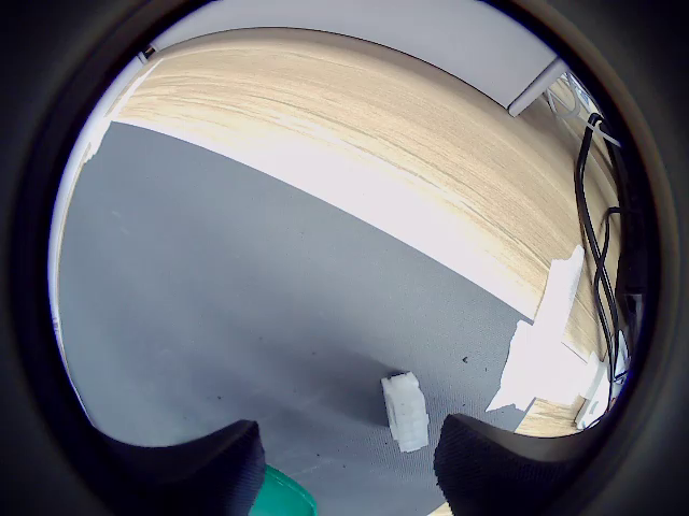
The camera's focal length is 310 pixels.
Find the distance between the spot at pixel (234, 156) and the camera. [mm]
The camera is 111 millimeters from the spot at pixel (234, 156).

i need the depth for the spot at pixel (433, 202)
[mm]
About 111 millimeters from the camera.

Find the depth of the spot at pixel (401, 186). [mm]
That's 111 millimeters.

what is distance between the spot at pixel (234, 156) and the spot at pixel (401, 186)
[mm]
Roughly 69 millimeters.

